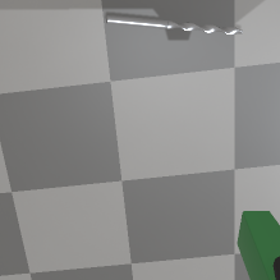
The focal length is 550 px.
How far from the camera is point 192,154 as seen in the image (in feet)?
0.758

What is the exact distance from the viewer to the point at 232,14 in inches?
7.86

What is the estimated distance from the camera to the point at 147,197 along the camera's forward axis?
0.241 metres

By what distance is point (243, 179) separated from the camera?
0.241 m

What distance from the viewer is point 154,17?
0.197 m

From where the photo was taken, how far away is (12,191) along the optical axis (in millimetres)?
233

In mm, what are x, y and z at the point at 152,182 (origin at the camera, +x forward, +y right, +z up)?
(237, 5, -18)

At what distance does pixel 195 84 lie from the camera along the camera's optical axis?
214mm

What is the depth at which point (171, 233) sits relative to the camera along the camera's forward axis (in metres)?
0.253

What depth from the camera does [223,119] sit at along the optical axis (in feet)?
0.733
